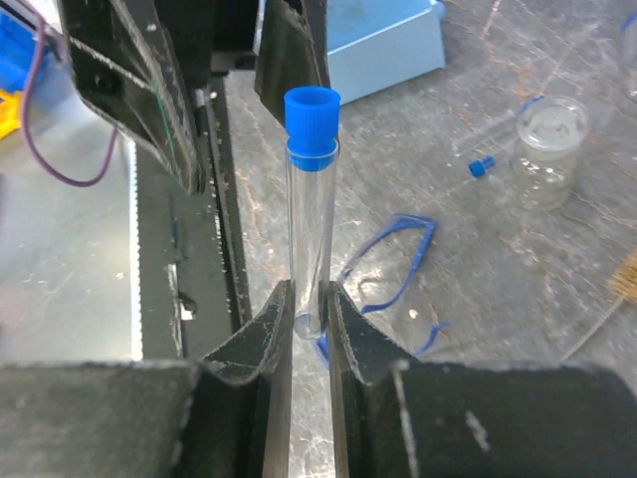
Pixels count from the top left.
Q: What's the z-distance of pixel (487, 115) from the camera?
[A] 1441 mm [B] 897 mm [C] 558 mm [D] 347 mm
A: [D]
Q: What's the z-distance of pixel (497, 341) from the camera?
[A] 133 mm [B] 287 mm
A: [B]
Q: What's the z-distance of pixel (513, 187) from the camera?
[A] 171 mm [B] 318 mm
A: [B]
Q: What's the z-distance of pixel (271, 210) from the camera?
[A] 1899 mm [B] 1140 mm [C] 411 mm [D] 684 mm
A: [C]
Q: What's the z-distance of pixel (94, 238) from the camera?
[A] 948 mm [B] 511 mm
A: [B]
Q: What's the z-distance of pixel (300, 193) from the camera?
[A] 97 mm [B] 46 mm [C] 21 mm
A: [A]
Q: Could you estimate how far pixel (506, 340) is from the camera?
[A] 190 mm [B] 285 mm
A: [B]
